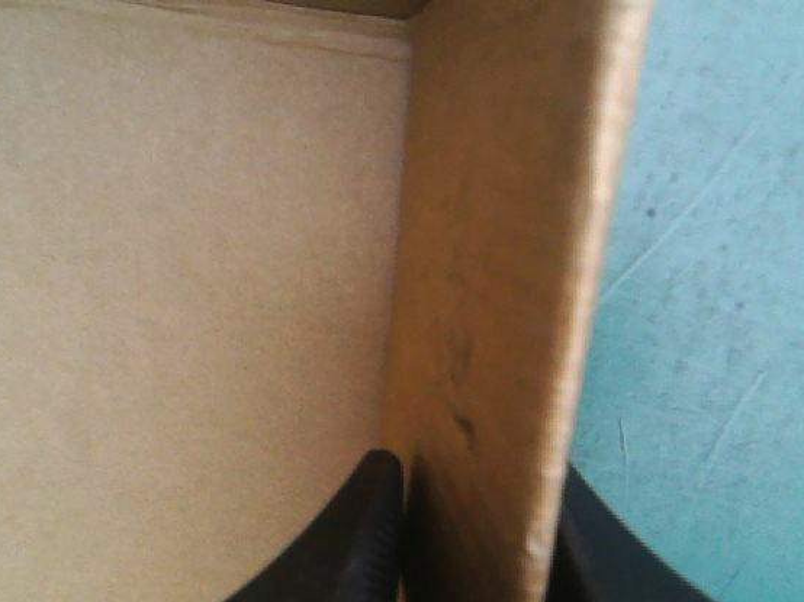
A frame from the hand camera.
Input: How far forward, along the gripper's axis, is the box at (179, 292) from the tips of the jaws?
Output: Approximately 5.9 cm.
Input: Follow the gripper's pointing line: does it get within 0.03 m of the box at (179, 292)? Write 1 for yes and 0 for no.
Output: 0
